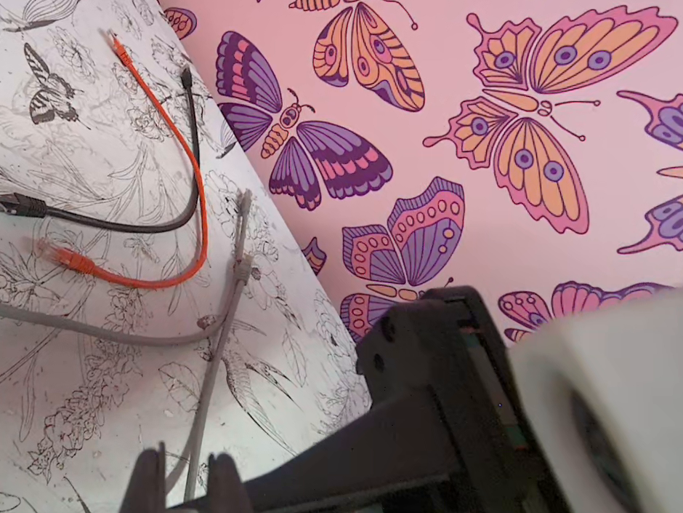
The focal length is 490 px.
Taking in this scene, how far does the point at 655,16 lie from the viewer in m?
0.64

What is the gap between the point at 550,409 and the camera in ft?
0.31

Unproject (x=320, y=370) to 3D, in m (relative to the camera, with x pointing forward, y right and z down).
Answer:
(0.578, -0.030, 0.116)

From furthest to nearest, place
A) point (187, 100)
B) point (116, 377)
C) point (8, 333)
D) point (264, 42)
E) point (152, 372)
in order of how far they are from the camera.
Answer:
point (264, 42)
point (187, 100)
point (152, 372)
point (116, 377)
point (8, 333)

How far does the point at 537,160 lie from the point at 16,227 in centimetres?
60.2

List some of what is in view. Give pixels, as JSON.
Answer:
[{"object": "grey cable", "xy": [230, 305]}, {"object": "black cable", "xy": [34, 207]}, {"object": "orange cable", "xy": [75, 262]}]

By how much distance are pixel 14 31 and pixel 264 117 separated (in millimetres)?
427

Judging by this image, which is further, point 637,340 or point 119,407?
point 119,407

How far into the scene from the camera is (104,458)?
0.869ft

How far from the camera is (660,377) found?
0.249 ft

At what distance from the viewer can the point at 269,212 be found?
2.209ft

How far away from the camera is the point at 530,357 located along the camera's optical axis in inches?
3.53

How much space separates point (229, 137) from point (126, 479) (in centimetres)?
49.3

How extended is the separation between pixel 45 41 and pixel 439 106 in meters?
0.50

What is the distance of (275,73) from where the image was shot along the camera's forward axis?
0.73 metres

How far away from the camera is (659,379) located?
0.249 ft

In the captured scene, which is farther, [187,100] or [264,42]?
[264,42]

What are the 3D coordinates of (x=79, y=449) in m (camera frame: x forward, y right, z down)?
(0.251, -0.142, 0.101)
